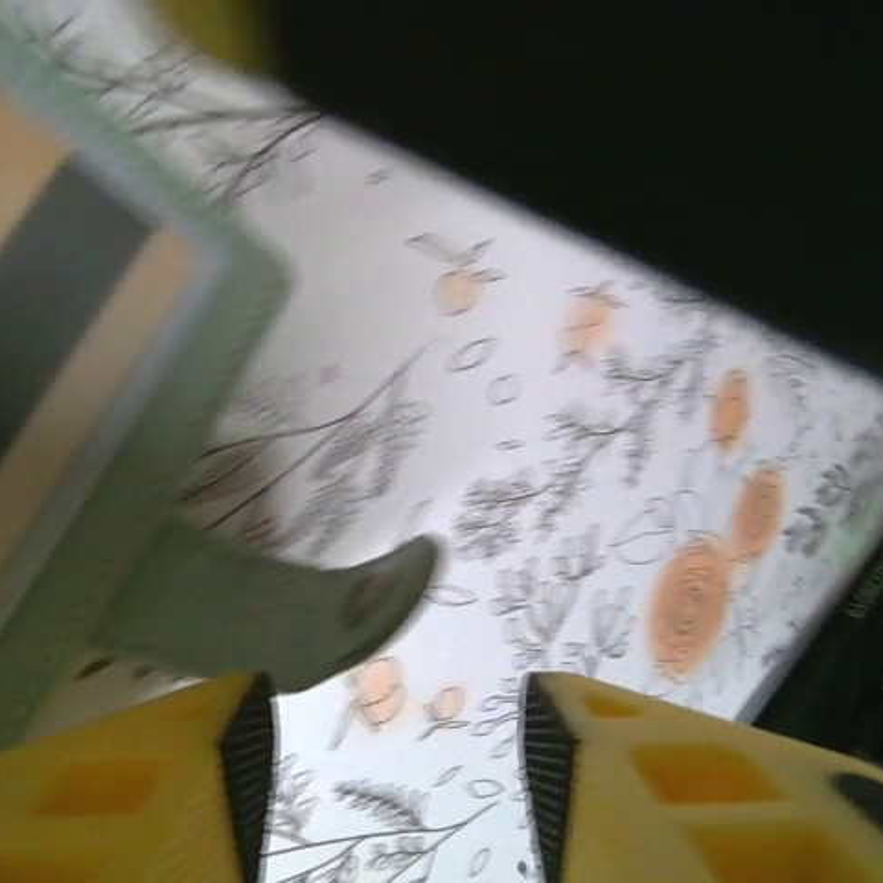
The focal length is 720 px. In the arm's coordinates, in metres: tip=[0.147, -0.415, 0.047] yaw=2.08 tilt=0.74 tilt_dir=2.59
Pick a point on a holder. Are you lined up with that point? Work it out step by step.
Holder: at (184, 385)
Where the gripper would land, going straight down: (329, 664)
Gap right in the image: about -0.015 m
Gap up in the image: about 0.041 m
Image right, in the arm's axes = (cos(yaw), sin(yaw)) = (cos(2.08), sin(2.08)) = (-0.487, 0.873)
Image up, in the arm's axes = (-sin(yaw), cos(yaw)) = (-0.873, -0.487)
Move = gap right * image right + gap up * image up = -0.015 * (-0.487, 0.873) + 0.041 * (-0.873, -0.487) = (-0.028, -0.033) m
Goal = tip + move = (0.147, -0.415) + (-0.028, -0.033) = (0.119, -0.448) m
Distance to move = sqrt((-0.028)^2 + (-0.033)^2) = 0.043 m
Lined up (within 0.02 m)? 0.043 >= 0.02, so no
